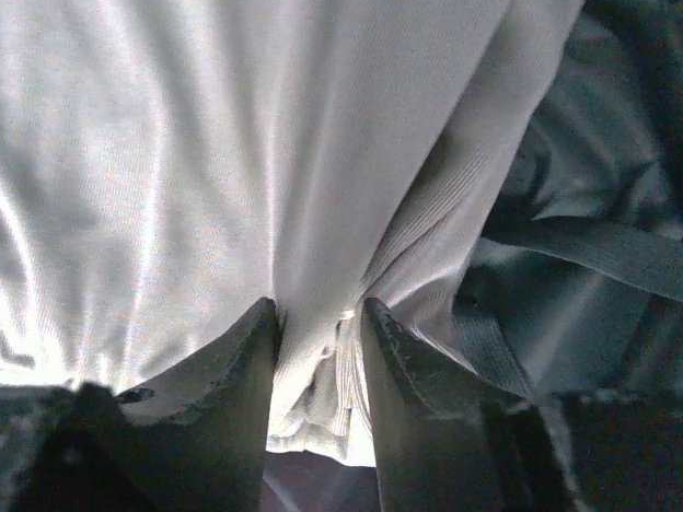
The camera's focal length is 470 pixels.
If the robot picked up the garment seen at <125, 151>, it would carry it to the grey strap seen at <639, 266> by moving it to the right in the frame.
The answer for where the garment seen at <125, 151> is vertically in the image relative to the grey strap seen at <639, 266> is up.
